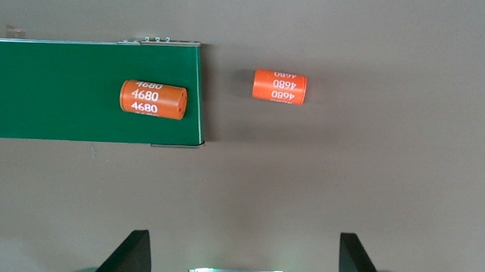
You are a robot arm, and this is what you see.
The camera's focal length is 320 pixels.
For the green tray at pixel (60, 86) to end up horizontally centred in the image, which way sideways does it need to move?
right
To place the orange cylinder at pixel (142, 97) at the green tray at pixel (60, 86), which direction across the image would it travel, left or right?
left
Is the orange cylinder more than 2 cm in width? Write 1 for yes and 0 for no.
1
